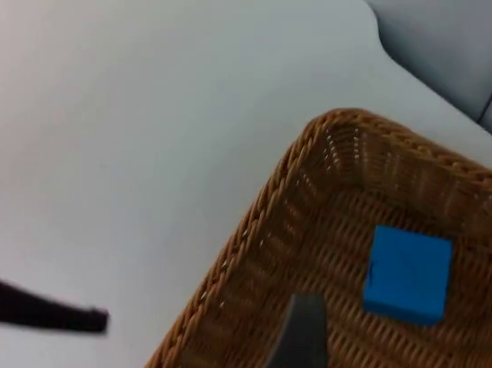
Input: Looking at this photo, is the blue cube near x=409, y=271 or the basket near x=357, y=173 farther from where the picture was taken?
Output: The basket sits farther back.
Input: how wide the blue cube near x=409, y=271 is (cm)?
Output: 4.8 cm
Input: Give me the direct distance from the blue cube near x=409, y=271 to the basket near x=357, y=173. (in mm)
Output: I'd say 98 mm.
